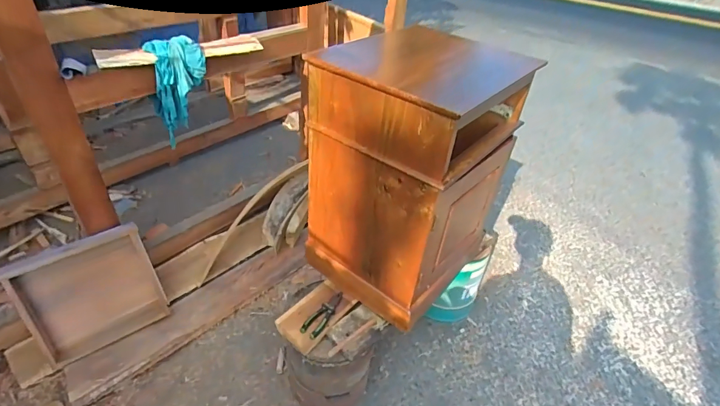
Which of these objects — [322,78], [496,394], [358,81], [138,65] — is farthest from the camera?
[496,394]

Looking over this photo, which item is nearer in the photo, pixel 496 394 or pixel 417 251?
pixel 417 251

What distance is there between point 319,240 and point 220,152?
1.62 metres

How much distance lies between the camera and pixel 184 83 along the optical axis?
142.1 centimetres

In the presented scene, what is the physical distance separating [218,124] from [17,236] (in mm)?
1220

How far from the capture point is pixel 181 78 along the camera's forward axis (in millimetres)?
1412

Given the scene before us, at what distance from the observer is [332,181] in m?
1.11

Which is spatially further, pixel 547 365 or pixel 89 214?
pixel 547 365

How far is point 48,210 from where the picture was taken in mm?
2022

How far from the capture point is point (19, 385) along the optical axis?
1.41m

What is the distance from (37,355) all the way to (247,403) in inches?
32.15

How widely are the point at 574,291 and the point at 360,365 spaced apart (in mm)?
1363

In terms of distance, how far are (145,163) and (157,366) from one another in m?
1.30

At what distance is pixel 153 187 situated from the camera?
2.33m

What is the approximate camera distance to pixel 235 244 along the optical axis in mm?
1913

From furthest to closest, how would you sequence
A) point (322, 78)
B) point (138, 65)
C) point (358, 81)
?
point (138, 65)
point (322, 78)
point (358, 81)

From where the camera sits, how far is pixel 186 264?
5.853 feet

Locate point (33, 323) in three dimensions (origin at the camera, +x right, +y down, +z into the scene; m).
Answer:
(-1.126, 0.416, 1.372)

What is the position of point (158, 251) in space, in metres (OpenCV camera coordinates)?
(-0.883, 0.214, 1.738)

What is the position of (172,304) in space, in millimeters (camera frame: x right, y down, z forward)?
(-776, 419, 1648)

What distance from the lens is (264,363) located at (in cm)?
153.3

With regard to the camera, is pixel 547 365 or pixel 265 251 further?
pixel 265 251

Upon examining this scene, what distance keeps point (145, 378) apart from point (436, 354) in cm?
111.5
